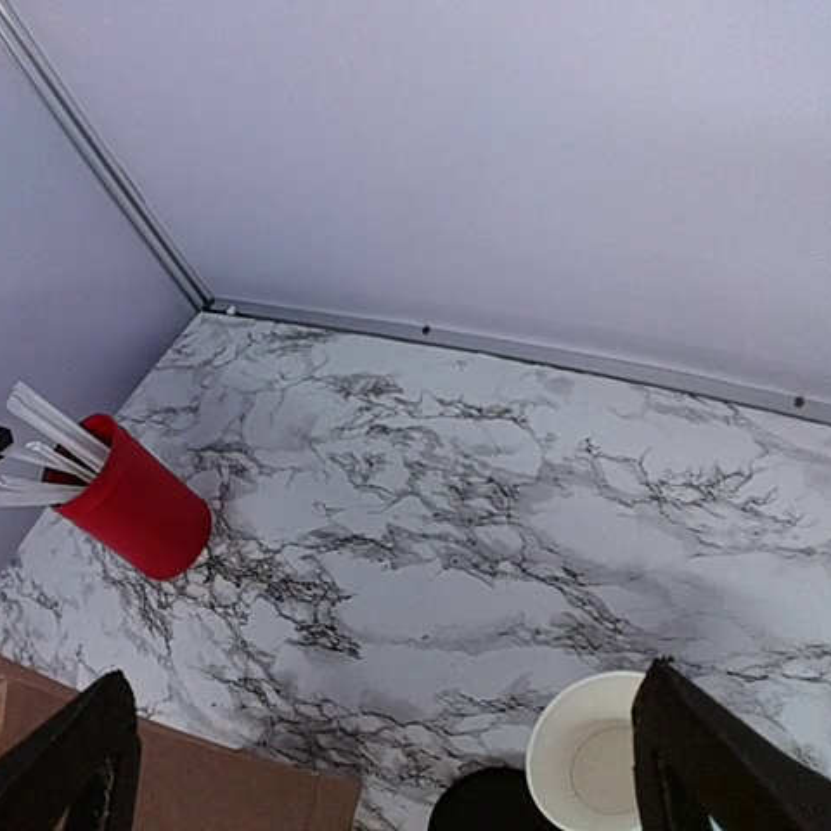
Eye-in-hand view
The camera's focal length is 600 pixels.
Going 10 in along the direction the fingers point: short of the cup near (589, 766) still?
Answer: no
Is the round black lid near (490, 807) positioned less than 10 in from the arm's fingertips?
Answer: no
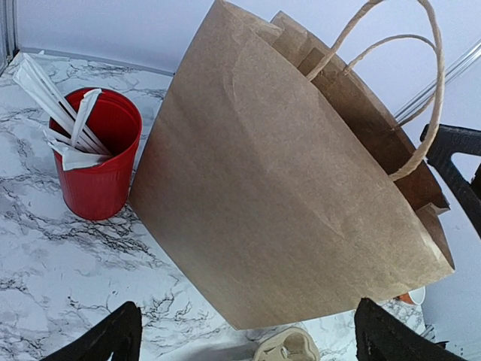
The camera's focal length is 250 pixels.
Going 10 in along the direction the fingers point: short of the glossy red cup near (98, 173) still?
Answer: no
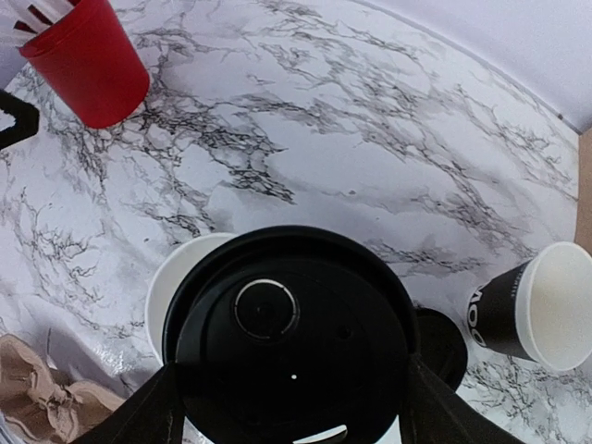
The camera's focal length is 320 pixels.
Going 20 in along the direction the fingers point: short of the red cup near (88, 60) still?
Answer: no
